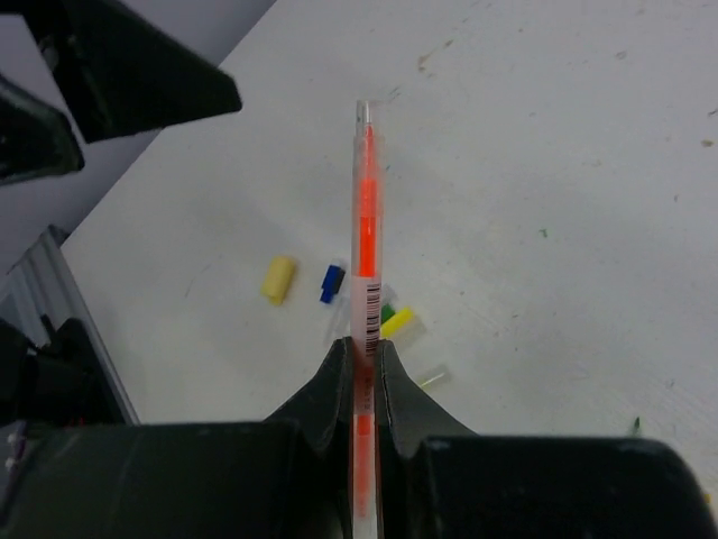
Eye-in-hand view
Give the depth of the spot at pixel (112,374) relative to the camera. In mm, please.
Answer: About 470 millimeters from the camera.
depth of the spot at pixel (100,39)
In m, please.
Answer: That's 0.167 meters.
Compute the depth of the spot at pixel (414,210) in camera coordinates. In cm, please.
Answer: About 39.2 centimeters.
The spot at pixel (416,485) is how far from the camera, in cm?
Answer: It's about 4.1 centimeters away.
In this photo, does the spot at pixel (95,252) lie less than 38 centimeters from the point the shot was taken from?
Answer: No.
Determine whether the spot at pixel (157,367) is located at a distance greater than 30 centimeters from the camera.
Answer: Yes.
